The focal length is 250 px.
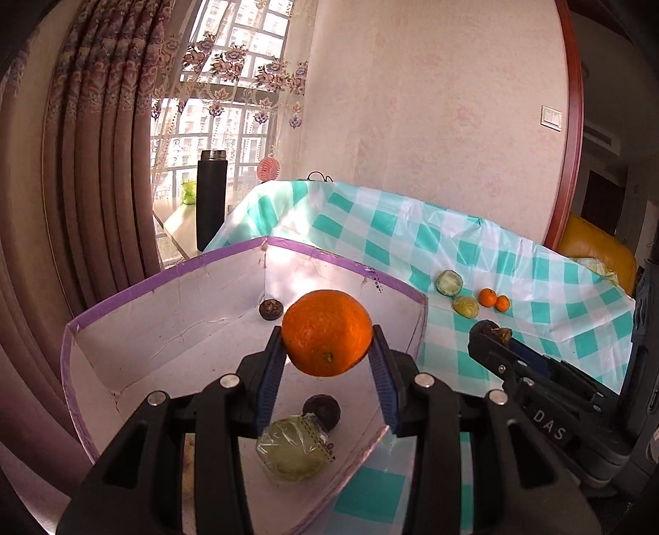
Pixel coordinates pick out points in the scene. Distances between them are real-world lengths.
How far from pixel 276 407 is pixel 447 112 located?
116.3 centimetres

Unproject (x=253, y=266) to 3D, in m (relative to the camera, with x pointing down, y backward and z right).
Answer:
(-0.006, -0.363, -0.110)

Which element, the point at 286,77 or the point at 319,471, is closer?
the point at 319,471

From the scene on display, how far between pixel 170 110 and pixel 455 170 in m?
1.145

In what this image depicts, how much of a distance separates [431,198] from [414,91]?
52.2 centimetres

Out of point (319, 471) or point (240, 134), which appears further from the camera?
point (240, 134)

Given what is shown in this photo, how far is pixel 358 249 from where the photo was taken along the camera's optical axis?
500 millimetres

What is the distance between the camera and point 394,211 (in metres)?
0.594

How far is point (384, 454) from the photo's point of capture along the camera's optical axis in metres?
0.208

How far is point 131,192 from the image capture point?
54.2 centimetres

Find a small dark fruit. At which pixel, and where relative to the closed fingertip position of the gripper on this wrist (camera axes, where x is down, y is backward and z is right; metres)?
[271, 308], offset (0.022, -0.240, -0.086)

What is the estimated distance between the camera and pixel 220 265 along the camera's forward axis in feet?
1.029

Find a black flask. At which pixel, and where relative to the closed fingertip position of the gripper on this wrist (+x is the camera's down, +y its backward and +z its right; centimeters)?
(211, 202), offset (-17.5, -33.9, -24.0)

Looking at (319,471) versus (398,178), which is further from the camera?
(398,178)

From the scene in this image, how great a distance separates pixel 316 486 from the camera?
172mm

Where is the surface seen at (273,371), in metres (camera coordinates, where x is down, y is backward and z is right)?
(0.039, -0.091, -0.021)

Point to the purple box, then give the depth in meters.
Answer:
[165, 284], 0.248 meters

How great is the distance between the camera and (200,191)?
17.98 inches

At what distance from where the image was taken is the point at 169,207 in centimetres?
80.5

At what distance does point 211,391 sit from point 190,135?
1.118 m
